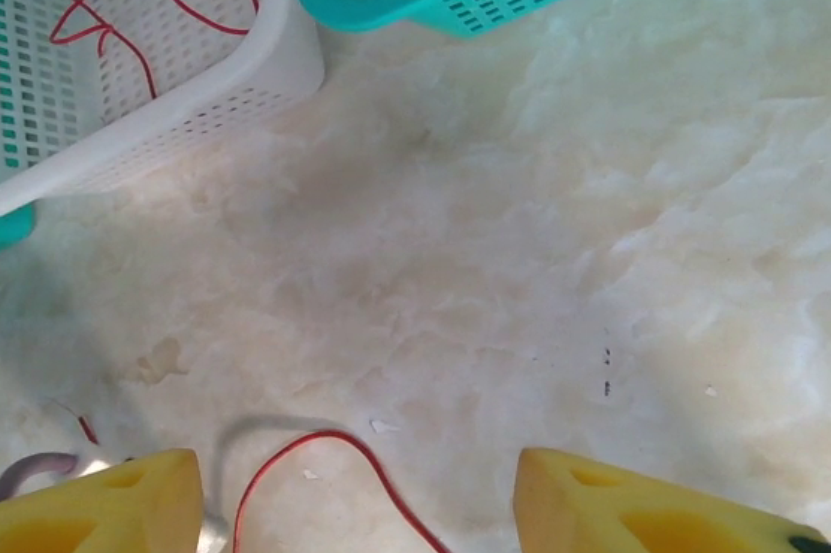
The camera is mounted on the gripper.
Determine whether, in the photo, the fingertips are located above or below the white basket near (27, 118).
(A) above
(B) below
B

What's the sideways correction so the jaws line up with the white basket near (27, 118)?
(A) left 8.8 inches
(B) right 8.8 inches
A

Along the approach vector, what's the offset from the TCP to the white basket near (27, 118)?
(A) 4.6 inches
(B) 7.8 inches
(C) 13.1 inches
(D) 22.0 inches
C

